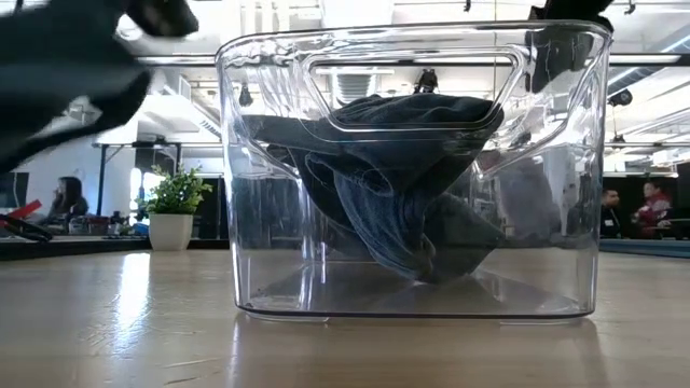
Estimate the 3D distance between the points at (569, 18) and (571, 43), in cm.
6.1
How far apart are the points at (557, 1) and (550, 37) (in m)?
0.021
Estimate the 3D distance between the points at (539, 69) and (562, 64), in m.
0.015
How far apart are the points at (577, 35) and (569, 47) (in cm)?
1.3
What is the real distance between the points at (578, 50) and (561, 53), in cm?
1.1
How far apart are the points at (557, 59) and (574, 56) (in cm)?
1.1
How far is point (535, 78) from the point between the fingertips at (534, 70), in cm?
2.2
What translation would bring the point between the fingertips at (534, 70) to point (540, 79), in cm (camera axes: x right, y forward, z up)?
1.4, 1.8, 0.0
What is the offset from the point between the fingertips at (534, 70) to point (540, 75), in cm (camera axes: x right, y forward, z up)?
1.5, 1.8, 0.3
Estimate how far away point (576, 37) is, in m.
0.257
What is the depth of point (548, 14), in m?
0.210
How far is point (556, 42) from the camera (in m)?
0.208
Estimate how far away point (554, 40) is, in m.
0.209
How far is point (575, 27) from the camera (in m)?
0.204
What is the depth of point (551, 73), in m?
0.250
